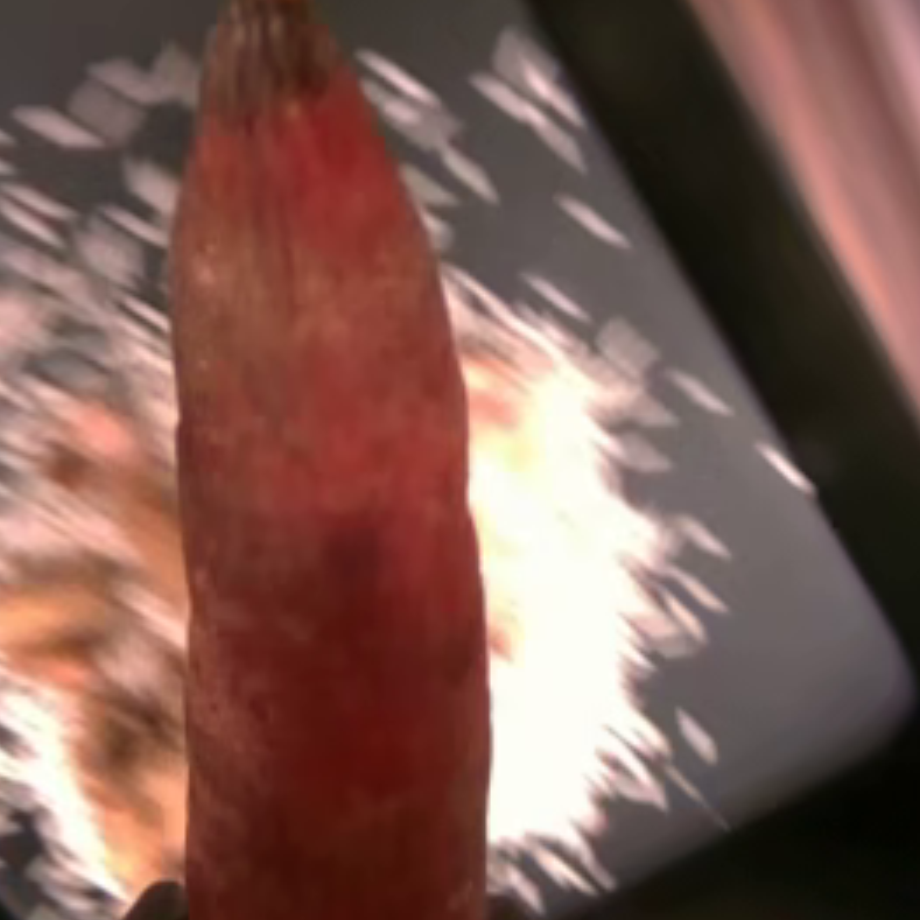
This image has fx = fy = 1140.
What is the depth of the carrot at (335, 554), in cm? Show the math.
Actual span ~ 1.8 cm
Edge pixels: (186, 558), (476, 551)
Span in pixels = sqrt((476 - 186)**2 + (558 - 551)**2) = 290 px
Distance = focal length * actual span / span in pixels = 1140 * 1.8 / 290 = 7.1 cm
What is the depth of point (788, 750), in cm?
20.5
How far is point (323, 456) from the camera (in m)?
0.067
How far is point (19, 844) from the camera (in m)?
0.212
